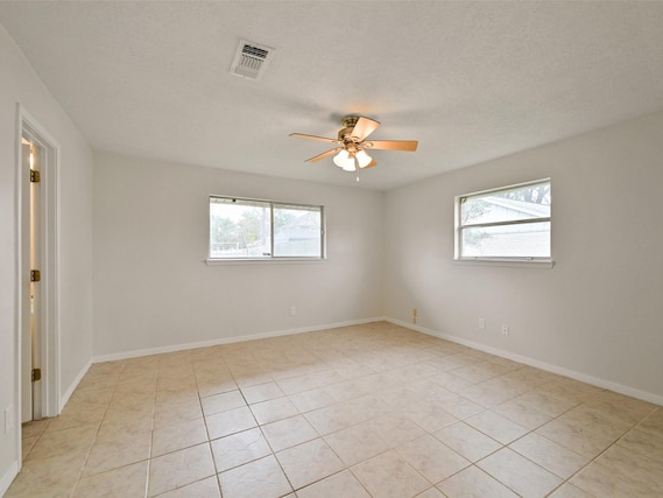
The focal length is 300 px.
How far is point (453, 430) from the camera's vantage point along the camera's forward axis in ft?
6.81

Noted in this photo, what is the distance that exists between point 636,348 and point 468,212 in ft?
6.97

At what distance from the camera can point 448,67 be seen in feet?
5.97

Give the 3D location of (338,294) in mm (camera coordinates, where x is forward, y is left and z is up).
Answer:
(4942, -115, -744)

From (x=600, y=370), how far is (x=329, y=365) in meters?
2.54

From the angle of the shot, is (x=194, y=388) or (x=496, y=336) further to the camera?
(x=496, y=336)

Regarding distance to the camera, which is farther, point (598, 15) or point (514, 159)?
point (514, 159)

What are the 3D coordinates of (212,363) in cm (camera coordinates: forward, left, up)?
(332, 132, -126)

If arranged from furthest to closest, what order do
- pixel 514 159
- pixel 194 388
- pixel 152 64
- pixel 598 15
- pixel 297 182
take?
pixel 297 182
pixel 514 159
pixel 194 388
pixel 152 64
pixel 598 15

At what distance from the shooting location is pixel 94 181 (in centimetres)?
334

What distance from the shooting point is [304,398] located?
2.55 metres

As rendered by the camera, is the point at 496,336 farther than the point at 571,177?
Yes

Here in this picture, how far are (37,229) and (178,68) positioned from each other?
1.58 meters

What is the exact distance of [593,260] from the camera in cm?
280

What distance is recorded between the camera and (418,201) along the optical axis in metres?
4.64

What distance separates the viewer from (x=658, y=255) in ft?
8.00

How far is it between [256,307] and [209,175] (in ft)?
6.20

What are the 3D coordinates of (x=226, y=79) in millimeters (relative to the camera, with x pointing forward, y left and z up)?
(1955, 684, 1103)

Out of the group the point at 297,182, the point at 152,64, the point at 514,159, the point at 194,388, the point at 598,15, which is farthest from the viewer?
the point at 297,182

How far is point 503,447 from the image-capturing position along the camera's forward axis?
75.2 inches

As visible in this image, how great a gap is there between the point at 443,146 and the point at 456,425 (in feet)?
8.39

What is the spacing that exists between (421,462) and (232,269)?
3.14m

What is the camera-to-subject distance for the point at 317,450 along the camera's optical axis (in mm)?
1869
